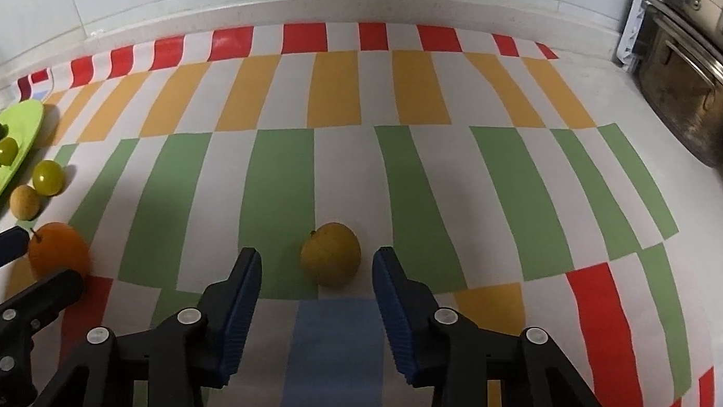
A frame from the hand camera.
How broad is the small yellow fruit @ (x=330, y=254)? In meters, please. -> The physical width of the small yellow fruit @ (x=330, y=254) comes out to 0.025m.
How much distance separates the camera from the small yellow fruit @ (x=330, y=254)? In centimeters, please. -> The small yellow fruit @ (x=330, y=254) sits 12.7cm from the camera.
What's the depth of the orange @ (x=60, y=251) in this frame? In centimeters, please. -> In camera coordinates, the orange @ (x=60, y=251) has a depth of 11.9cm.
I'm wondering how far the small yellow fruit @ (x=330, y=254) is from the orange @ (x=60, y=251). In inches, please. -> The small yellow fruit @ (x=330, y=254) lies at a distance from the orange @ (x=60, y=251) of about 5.3in.
